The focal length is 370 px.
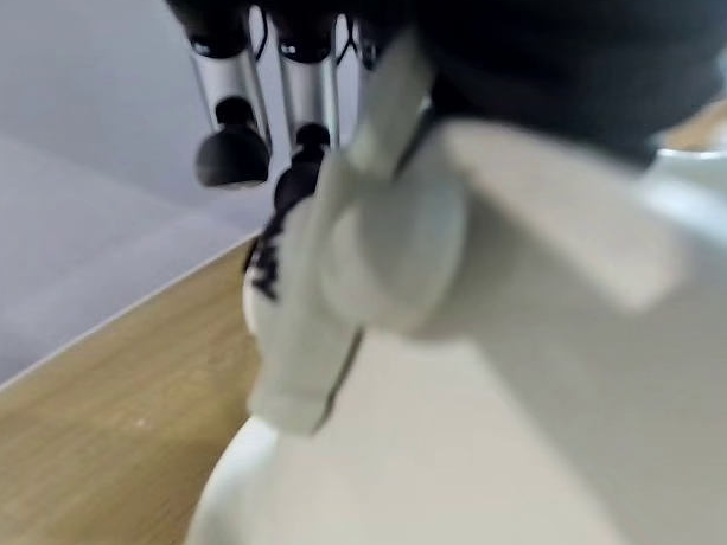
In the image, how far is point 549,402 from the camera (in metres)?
0.070

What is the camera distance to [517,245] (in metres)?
0.063

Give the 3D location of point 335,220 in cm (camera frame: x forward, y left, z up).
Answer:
(6.9, 0.5, 0.9)

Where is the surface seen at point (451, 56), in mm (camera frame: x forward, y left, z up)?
(60, -14, 34)

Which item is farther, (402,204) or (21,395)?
(21,395)

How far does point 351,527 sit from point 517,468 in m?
0.055

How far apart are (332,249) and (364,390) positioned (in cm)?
3.6

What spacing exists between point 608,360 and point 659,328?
10 millimetres

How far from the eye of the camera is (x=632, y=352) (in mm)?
67

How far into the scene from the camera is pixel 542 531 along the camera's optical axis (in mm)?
68

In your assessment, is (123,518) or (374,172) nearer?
(374,172)

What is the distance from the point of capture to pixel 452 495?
7.9cm

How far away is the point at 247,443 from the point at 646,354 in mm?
142

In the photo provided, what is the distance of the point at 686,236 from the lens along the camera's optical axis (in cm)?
6.5

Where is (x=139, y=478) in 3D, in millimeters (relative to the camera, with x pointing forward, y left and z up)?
(191, 119, -109)

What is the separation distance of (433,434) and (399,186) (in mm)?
54

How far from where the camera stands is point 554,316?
0.070m

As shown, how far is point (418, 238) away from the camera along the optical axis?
0.207ft

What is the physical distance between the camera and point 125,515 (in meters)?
0.185

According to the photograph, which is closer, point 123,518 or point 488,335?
point 488,335

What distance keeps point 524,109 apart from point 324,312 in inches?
1.90
